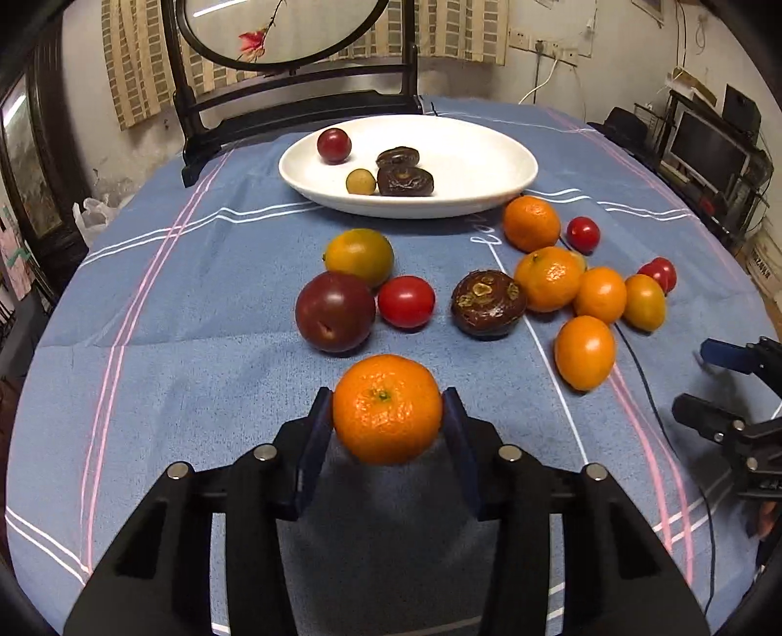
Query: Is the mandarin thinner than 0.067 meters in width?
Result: yes
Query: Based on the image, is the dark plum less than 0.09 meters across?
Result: yes
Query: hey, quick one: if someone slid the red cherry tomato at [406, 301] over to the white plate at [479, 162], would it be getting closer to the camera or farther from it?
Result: farther
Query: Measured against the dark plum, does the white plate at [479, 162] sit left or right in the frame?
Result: right
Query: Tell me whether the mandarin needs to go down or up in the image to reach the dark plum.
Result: up
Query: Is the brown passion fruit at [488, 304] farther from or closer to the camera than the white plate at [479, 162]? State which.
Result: closer
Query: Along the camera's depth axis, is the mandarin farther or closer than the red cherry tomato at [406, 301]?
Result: closer
